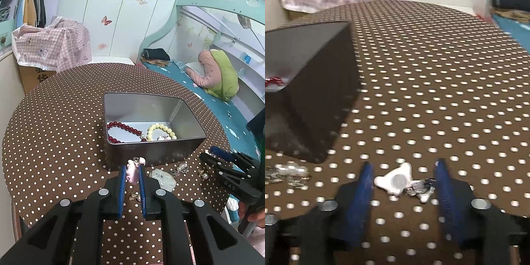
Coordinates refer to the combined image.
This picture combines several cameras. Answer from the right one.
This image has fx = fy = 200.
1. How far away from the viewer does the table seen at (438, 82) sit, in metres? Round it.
0.19
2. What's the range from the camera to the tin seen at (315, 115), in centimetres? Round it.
12
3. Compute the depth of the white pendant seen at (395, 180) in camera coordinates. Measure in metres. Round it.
0.13
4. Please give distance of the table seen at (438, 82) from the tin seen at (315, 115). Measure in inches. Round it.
5
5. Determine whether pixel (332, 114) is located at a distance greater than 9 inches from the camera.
No
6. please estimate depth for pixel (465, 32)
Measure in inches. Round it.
11
